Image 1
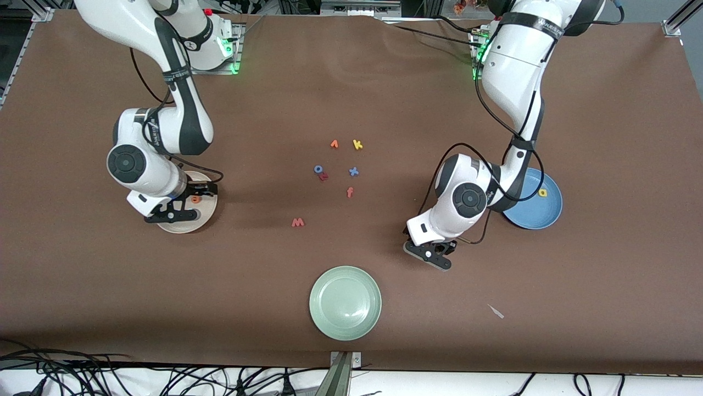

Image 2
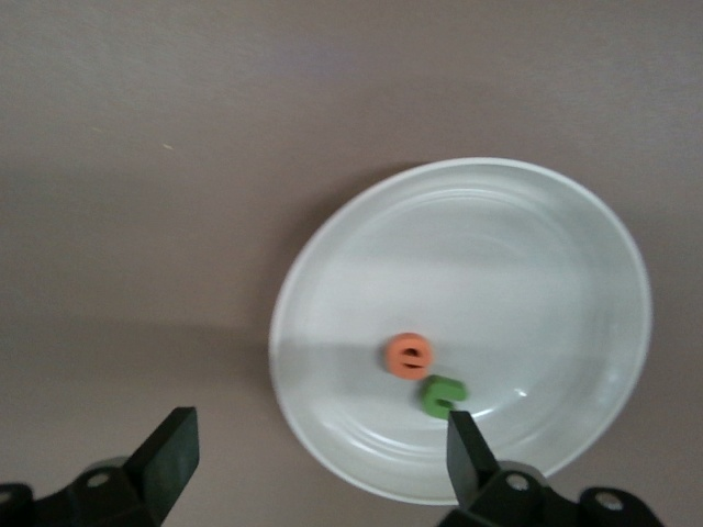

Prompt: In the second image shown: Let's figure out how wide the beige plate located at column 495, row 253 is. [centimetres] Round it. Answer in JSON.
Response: {"estimate_cm": 20}

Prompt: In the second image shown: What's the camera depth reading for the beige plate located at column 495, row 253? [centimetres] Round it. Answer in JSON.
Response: {"estimate_cm": 23}

